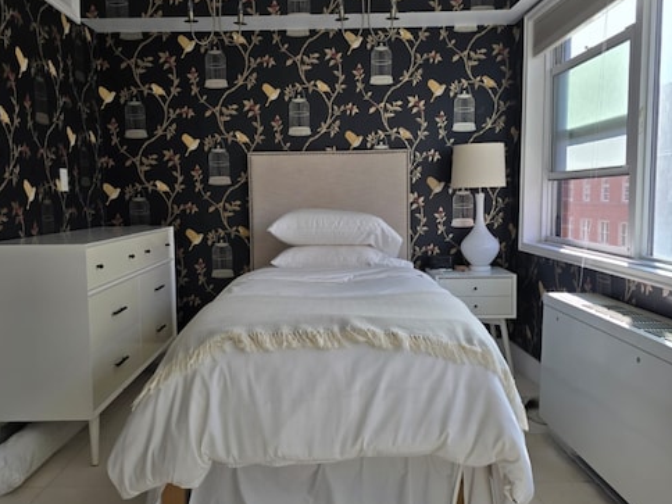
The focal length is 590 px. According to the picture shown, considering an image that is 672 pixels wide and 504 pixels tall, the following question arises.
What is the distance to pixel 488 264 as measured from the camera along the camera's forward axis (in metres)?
3.73

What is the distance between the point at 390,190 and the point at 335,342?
209cm

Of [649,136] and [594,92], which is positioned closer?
[649,136]

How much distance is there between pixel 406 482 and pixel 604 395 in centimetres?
82

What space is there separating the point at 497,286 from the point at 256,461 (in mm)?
2135

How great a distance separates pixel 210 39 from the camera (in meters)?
3.77

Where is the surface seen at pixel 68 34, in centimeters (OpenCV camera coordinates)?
(-155, -127, 334)

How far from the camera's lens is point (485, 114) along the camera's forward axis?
3852mm

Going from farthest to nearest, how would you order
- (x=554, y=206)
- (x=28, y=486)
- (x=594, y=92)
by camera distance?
(x=554, y=206) > (x=594, y=92) > (x=28, y=486)

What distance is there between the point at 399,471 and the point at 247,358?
0.63 meters

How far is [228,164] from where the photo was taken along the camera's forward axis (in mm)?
3840

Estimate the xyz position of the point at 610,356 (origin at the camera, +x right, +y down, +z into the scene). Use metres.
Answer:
(0.98, 0.37, 2.15)

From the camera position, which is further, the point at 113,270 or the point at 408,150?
the point at 408,150

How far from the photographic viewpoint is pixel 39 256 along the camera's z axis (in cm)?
234

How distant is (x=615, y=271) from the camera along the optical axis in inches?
99.7

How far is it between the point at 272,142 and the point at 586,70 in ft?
6.15

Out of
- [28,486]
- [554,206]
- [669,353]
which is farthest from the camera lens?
[554,206]

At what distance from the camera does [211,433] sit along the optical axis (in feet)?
5.90

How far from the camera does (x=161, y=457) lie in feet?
5.95

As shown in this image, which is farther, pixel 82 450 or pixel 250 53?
pixel 250 53

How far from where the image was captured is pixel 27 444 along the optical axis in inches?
93.6

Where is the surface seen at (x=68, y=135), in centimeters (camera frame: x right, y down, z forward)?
(-154, -67, 332)

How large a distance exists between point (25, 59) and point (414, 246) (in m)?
2.49
